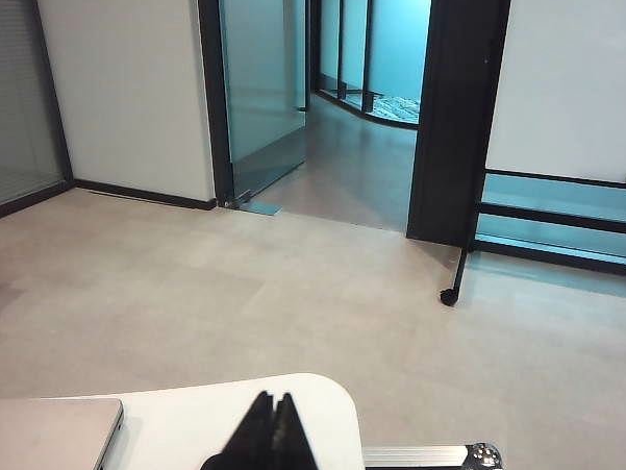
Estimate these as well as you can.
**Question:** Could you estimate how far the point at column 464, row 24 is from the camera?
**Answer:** It's 73 in away.

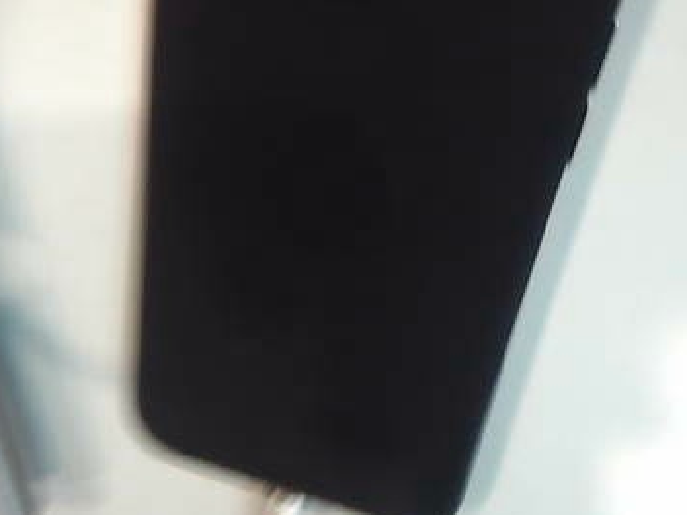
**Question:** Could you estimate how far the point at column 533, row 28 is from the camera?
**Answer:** It's 6 in away.

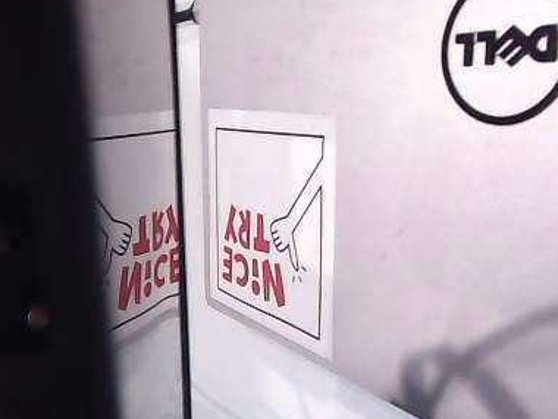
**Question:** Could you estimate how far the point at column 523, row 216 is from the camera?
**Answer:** It's 7 in away.

